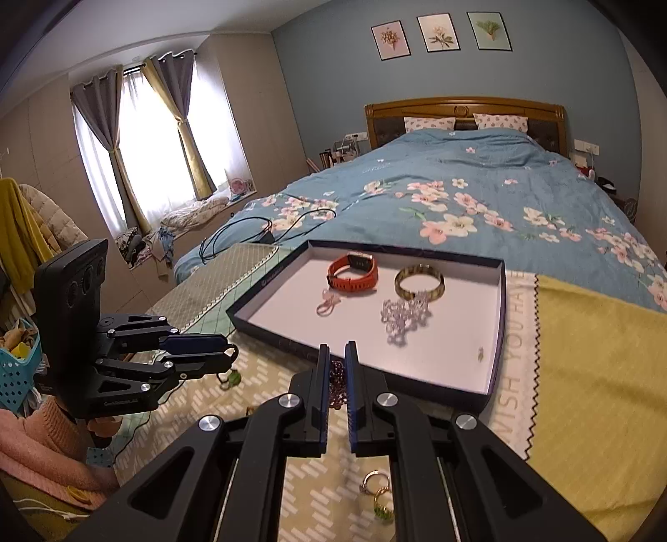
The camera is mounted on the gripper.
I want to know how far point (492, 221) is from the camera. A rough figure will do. 22 inches
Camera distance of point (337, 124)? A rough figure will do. 91 inches
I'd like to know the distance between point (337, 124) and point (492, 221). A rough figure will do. 94 inches
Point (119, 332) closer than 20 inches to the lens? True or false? True
